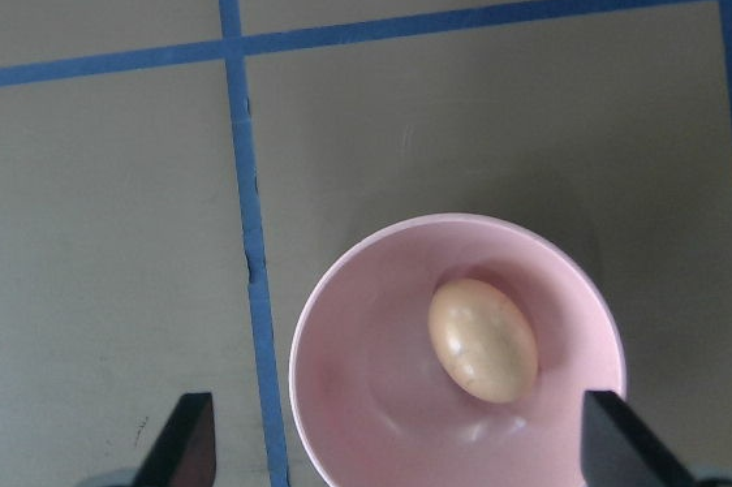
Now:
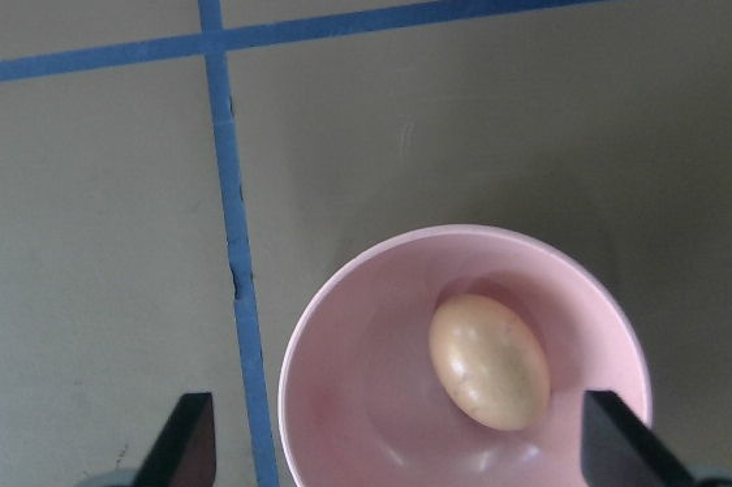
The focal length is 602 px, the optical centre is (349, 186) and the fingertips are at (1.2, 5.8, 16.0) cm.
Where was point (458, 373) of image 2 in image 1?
[455, 349]
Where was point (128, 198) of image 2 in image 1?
[152, 189]
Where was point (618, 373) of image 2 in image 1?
[598, 354]
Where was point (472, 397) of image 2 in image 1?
[467, 372]
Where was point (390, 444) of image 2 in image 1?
[391, 417]
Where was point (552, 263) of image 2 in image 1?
[541, 252]
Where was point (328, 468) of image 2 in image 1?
[334, 438]
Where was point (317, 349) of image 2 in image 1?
[323, 329]
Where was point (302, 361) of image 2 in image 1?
[310, 340]
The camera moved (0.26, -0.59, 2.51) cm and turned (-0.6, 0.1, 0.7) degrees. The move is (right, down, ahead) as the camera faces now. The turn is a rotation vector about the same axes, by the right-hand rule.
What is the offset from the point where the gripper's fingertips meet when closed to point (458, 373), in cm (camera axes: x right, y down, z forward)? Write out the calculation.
Same point in image 1: (455, 349)
Lens distortion: small
With the camera's turn undone = (455, 349) rotated by (0.6, -0.1, -0.7) degrees = (456, 341)
Parallax in y = 341 − 373 = -32 px
Pixels from centre = 341 − 186 = 155 px
Depth = (focal length × move down − pixels from centre × move ahead) ÷ parallax = (602 × (-0.59) − 155 × 2.51) ÷ (-32) = (-355.18 − 389.05) ÷ (-32) = -744.23 ÷ (-32) = 23.3 cm
Right of the camera = (x − centre x) × depth ÷ focal length = (458 − 349) × 23.3 ÷ 602 = 4.2 cm
Down from the camera = (y − centre y) × depth ÷ focal length = (373 − 186) × 23.3 ÷ 602 = 7.2 cm
From the fingertips = (right, down, depth) − fingertips = (4.2, 7.2, 23.3) − (1.2, 5.8, 16.0) = (3.0, 1.4, 7.3) cm
Would the fingertips close on that exact spot? no
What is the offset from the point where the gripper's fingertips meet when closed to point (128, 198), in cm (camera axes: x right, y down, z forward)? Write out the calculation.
Same point in image 1: (152, 189)
Lens distortion: small
With the camera's turn undone = (152, 189) rotated by (0.6, -0.1, -0.7) degrees = (151, 185)
Parallax in x = 151 − 128 = 23 px
Pixels from centre = 151 − 349 = -198 px
Depth = (focal length × move right − pixels from centre × move ahead) ÷ parallax = (602 × 0.26 − (-198) × 2.51) ÷ 23 = (156.52 − (-496.98)) ÷ 23 = 653.5 ÷ 23 = 28.4 cm
Right of the camera = (x − centre x) × depth ÷ focal length = (128 − 349) × 28.4 ÷ 602 = -10.4 cm
Down from the camera = (y − centre y) × depth ÷ focal length = (198 − 186) × 28.4 ÷ 602 = 0.6 cm
From the fingertips = (right, down, depth) − fingertips = (-10.4, 0.6, 28.4) − (1.2, 5.8, 16.0) = (-11.6, -5.2, 12.4) cm
Would the fingertips close on that exact spot? no
